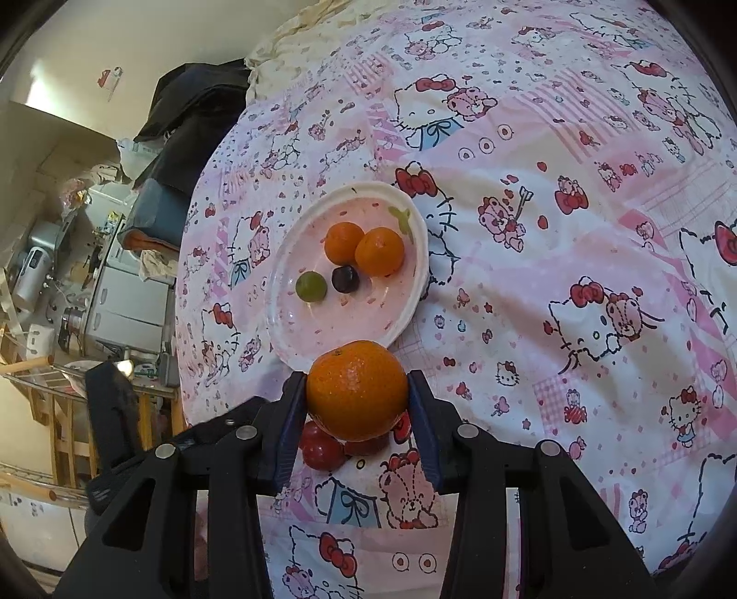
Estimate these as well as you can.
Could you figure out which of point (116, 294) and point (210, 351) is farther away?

point (116, 294)

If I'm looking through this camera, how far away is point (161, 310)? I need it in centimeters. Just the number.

224.3

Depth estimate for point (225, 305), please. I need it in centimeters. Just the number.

39.2

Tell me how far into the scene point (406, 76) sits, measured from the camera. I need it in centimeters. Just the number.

28.8

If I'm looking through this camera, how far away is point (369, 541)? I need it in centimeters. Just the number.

16.4

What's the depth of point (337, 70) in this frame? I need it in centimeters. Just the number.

42.6

